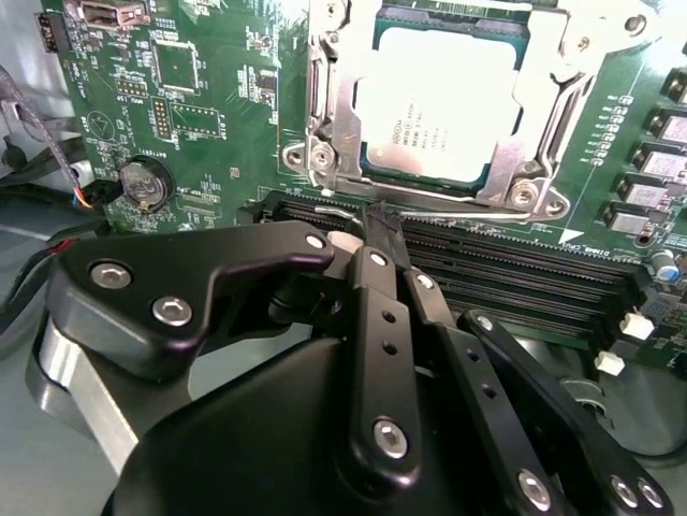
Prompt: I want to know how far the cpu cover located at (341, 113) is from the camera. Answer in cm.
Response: 13.8 centimeters

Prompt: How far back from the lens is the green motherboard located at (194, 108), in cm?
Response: 15.8 centimeters

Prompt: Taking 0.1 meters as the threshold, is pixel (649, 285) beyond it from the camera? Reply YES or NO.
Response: YES

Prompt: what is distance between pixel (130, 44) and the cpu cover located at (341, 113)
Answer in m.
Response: 0.082 meters

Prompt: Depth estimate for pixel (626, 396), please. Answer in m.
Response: 0.166 meters

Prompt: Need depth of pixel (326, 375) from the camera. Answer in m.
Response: 0.080 meters

